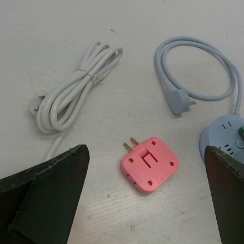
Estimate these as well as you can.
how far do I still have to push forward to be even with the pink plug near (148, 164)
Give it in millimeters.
Still 54 millimeters.
